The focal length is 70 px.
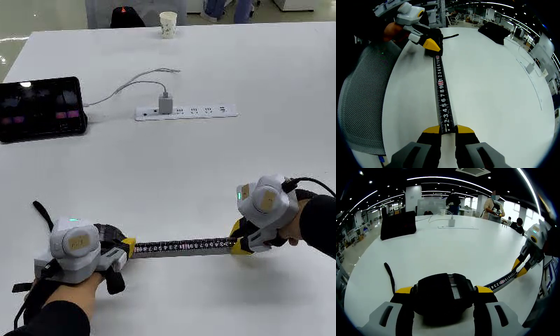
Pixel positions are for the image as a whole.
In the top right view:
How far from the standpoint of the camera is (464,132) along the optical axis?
8.1 cm

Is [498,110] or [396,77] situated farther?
[396,77]

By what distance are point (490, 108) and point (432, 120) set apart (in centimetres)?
12.1

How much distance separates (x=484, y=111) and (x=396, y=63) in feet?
1.045

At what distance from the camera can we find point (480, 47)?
24.3cm

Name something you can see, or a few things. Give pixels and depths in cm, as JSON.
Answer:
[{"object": "blade", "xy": [441, 84], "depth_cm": 15.6}]

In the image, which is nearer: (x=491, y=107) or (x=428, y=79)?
(x=491, y=107)

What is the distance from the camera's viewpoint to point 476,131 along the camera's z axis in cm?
11.6

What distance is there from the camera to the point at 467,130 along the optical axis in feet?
0.279

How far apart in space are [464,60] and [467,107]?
0.442 ft

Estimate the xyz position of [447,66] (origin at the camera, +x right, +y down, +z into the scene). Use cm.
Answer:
(-0.4, -5.9, 19.4)

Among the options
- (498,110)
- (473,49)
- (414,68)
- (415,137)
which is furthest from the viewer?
(473,49)

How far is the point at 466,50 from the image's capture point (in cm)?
23.0

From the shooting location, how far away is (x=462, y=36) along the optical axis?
0.295 metres

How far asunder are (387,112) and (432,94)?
13.2 cm

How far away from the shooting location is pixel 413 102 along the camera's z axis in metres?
0.147

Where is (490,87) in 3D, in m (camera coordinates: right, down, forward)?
(0.100, -0.003, 0.160)

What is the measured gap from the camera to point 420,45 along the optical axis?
0.876 ft
